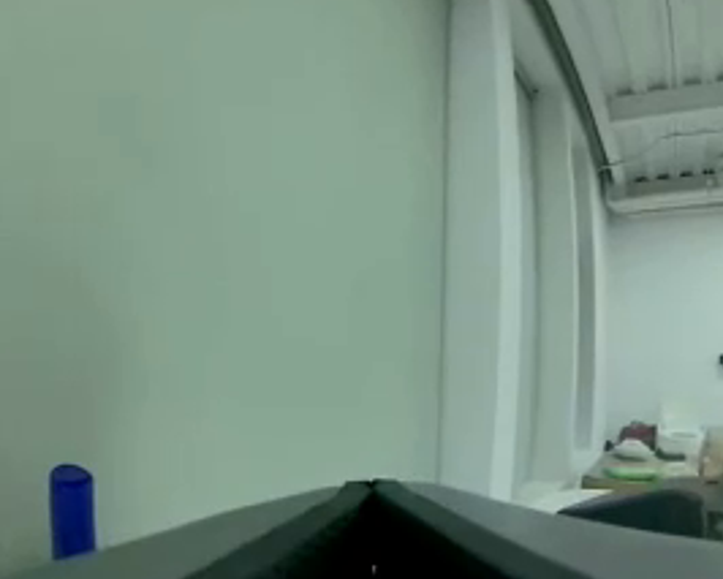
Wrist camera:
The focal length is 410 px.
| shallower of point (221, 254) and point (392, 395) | Point (221, 254). |
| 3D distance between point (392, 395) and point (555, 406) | 125 cm. |
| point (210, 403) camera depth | 58 cm. |
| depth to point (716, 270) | 297 cm. |
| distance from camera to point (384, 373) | 95 cm. |
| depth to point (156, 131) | 52 cm. |
